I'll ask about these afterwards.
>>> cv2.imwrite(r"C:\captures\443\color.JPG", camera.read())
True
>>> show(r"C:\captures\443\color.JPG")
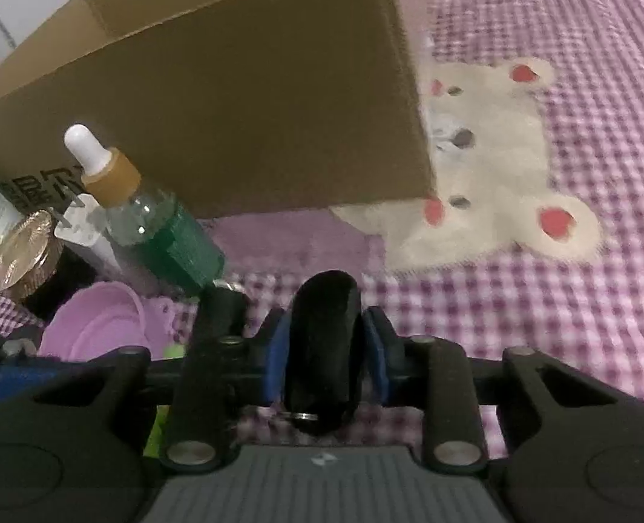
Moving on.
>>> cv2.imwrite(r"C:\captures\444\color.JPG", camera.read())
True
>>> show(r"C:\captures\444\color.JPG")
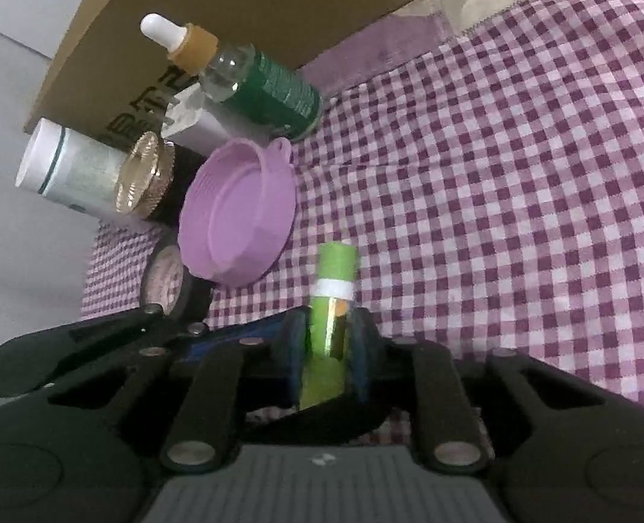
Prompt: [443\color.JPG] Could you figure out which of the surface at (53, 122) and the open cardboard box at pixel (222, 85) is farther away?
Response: The surface at (53, 122)

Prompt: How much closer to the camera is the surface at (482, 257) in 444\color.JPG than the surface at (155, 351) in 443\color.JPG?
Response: 33 mm

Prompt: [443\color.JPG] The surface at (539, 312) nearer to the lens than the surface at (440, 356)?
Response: No

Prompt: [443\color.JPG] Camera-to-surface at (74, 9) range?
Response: About 340 mm

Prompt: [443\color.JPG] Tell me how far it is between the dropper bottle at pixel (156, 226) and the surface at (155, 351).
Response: About 55 mm

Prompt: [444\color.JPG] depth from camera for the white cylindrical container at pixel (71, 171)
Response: About 271 mm

